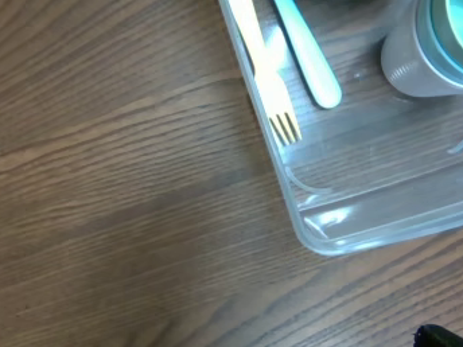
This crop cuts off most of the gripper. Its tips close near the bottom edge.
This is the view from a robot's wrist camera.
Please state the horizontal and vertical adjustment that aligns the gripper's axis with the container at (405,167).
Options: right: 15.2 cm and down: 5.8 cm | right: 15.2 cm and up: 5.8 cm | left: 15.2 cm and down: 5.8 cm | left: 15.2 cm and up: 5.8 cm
right: 15.2 cm and down: 5.8 cm
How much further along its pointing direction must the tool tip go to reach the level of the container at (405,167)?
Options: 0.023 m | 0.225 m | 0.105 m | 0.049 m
0.225 m
